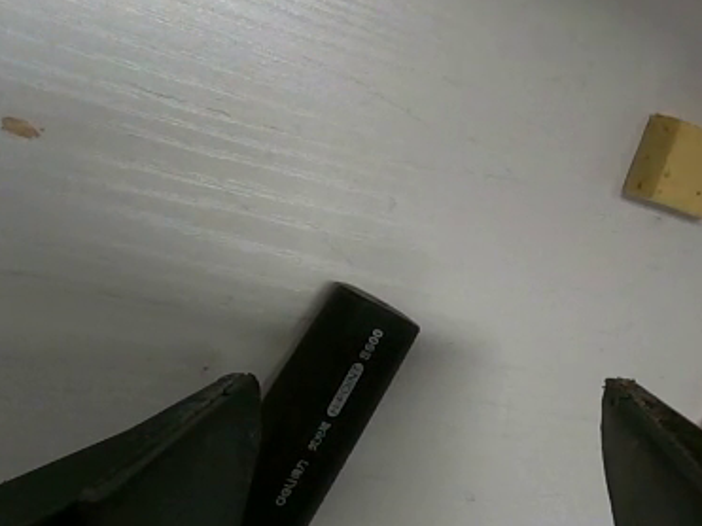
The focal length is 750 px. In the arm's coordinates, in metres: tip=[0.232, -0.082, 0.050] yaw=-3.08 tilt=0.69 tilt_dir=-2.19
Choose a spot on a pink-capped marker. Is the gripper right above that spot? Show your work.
Pink-capped marker: at (316, 419)
Spot straight below the gripper: (372, 340)
Error right in the image ≈ -0.015 m
Error up in the image ≈ -0.017 m
Image right, in the arm's axes = (cos(yaw), sin(yaw)) = (cos(-3.08), sin(-3.08)) = (-0.998, -0.062)
Image up, in the arm's axes = (-sin(yaw), cos(yaw)) = (0.062, -0.998)
Move = error right · image right + error up · image up = -0.015 · (-0.998, -0.062) + (-0.017) · (0.062, -0.998) = (0.014, 0.018) m
New position = tip + move = (0.232, -0.082) + (0.014, 0.018) = (0.246, -0.064) m
Distance to move = √(0.014² + 0.018²) = 0.023 m
Lined up (within 0.02 m)? 0.023 ≥ 0.02, so no
